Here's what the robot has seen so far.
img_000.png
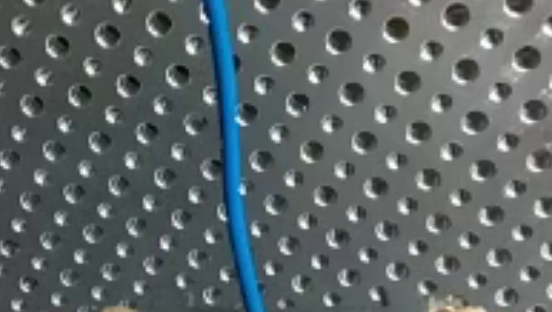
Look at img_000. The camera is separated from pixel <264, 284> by 35.7 centimetres.
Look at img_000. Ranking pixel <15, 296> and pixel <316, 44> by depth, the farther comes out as pixel <15, 296>.
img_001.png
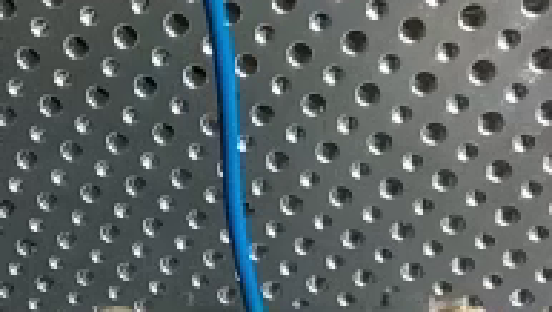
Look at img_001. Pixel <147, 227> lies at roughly 35.5 centimetres from the camera.
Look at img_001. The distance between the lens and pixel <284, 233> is 34.5 centimetres.
